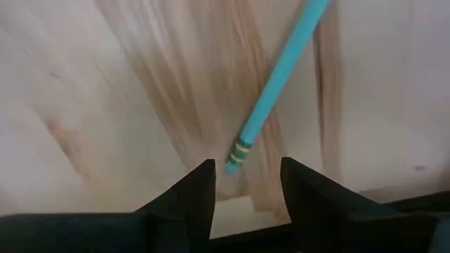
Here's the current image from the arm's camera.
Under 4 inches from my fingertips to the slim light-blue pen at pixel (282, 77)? yes
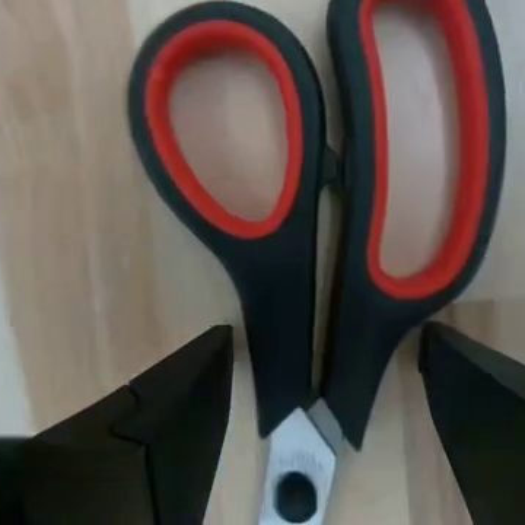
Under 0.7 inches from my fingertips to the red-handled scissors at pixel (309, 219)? no
